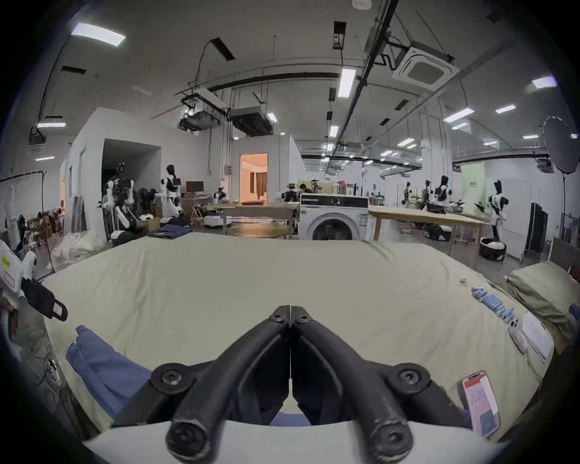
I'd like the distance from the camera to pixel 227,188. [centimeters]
~616.7 cm
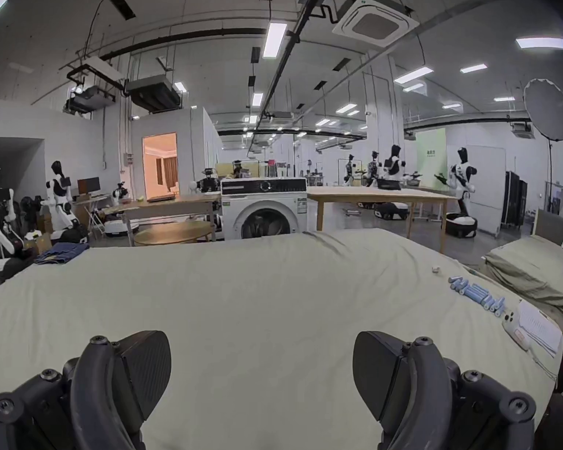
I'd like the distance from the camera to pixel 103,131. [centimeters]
~403.1 cm
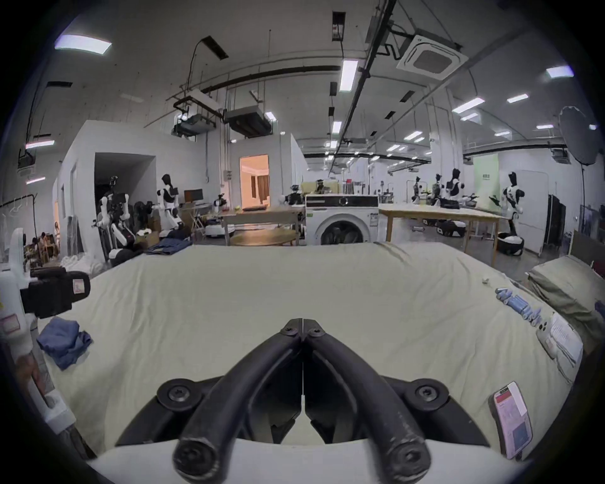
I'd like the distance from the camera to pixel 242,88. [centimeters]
~476.0 cm
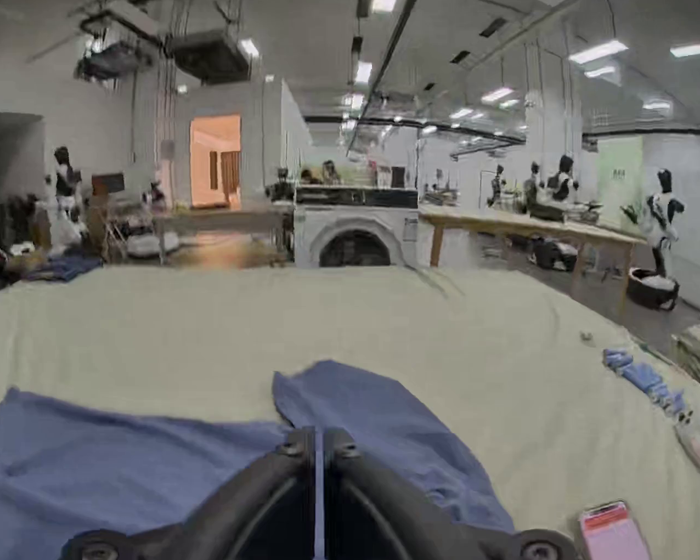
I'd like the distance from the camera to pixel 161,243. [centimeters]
~166.2 cm
